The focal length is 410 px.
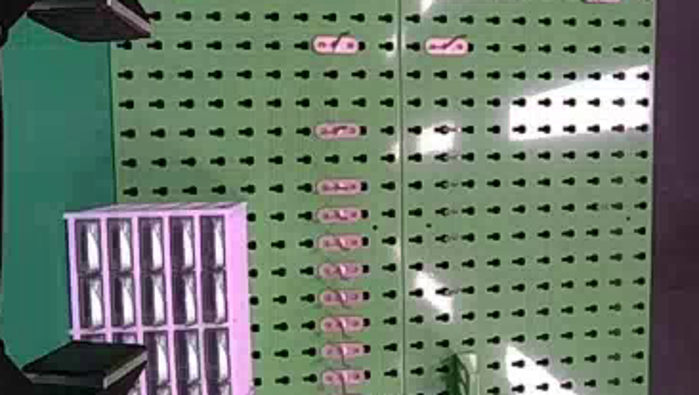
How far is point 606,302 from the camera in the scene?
2.641 ft

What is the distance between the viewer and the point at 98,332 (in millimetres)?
566

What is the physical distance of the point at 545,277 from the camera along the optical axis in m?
0.789

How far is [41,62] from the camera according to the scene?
50.8 cm

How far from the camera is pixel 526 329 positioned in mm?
792

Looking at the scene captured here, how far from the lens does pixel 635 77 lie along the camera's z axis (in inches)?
30.69

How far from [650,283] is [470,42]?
0.650 metres

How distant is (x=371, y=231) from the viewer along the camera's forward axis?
2.461ft

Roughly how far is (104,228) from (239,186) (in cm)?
22.6

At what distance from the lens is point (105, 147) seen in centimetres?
67.0

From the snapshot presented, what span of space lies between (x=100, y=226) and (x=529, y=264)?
72.4 cm

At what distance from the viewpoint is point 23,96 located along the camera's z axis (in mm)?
477

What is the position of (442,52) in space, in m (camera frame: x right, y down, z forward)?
(0.167, -0.263, 0.740)

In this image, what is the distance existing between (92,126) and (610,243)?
3.078 ft

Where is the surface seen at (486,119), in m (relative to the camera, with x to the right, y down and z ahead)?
(0.251, -0.144, 0.757)

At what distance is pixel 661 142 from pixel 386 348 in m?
0.718

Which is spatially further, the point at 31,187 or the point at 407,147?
the point at 407,147

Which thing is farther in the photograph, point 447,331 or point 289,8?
point 447,331

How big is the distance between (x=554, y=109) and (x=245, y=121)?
570mm

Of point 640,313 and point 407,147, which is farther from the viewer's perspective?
point 640,313

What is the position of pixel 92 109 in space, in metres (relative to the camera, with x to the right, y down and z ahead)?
(-0.397, -0.136, 0.627)

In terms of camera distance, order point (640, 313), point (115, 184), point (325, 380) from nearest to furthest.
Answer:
point (115, 184), point (325, 380), point (640, 313)

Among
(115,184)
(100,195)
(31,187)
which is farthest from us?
(115,184)
